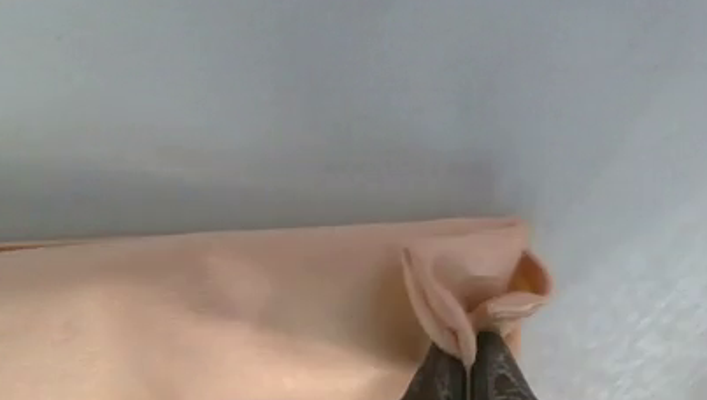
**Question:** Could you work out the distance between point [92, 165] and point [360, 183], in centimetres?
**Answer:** ~4.4 centimetres

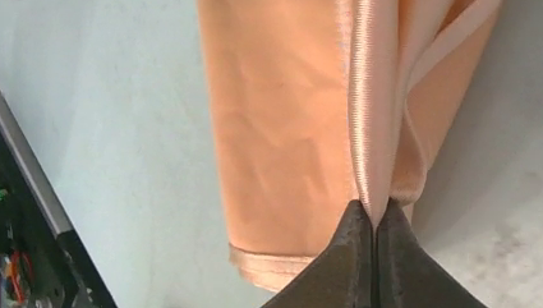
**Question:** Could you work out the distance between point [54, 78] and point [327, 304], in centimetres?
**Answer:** ~36.3 centimetres

